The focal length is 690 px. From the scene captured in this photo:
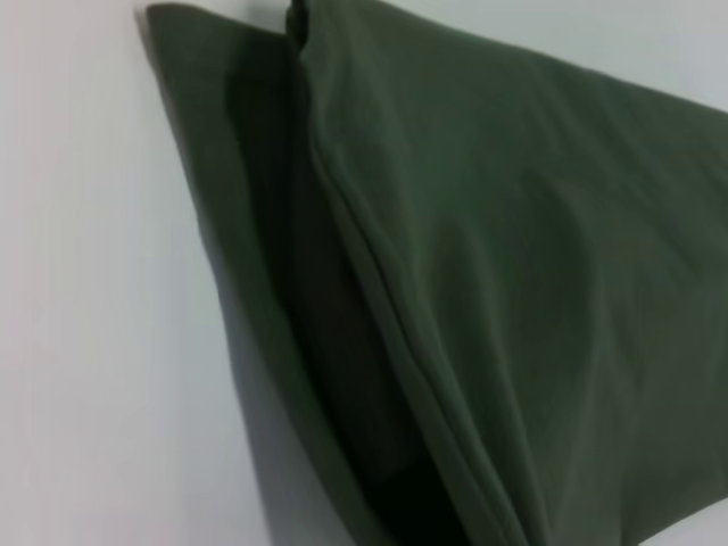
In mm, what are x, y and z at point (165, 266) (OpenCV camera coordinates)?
(-52, -3, 191)

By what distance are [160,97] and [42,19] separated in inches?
1.41

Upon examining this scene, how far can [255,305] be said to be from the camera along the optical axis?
0.206 meters

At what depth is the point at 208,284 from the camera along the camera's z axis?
0.198m

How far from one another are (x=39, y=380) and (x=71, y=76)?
3.24 inches

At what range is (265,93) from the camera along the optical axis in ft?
0.752

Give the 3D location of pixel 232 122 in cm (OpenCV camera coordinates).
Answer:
(-3.9, -4.9, 21.8)

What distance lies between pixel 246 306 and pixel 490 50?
18.7 centimetres

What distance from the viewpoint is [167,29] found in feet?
0.694

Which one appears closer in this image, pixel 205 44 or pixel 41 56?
pixel 41 56

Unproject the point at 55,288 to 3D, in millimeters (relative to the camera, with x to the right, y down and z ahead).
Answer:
(-74, 3, 171)

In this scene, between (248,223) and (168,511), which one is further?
(248,223)

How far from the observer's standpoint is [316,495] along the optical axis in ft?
0.661

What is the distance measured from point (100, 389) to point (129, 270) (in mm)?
32

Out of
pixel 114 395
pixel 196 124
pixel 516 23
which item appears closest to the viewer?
pixel 114 395

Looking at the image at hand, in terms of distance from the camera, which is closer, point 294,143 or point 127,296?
point 127,296

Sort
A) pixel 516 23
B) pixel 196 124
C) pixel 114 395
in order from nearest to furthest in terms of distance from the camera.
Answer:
pixel 114 395 → pixel 196 124 → pixel 516 23

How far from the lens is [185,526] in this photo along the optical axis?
0.575 ft

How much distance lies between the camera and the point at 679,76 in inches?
17.93

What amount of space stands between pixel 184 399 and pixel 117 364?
2.0 centimetres

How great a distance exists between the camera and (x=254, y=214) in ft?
0.702

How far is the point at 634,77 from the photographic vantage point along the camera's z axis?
410 millimetres
